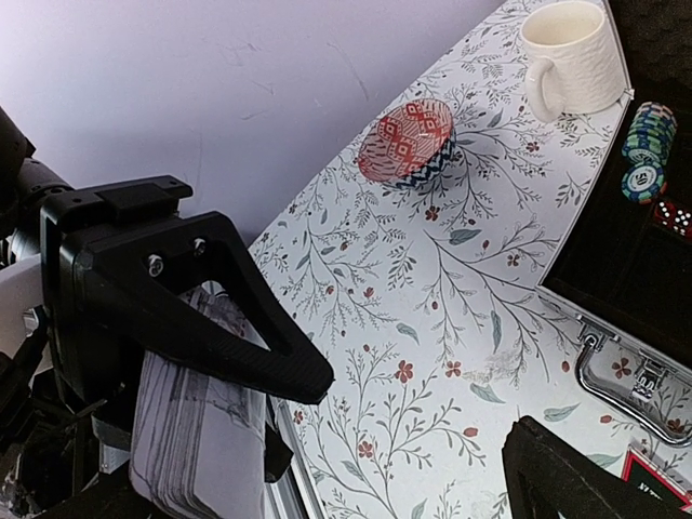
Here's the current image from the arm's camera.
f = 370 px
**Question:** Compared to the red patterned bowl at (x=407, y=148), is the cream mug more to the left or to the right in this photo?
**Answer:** right

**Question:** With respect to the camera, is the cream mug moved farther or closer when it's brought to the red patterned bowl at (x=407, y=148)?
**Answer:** farther

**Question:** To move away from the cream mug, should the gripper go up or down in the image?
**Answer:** down

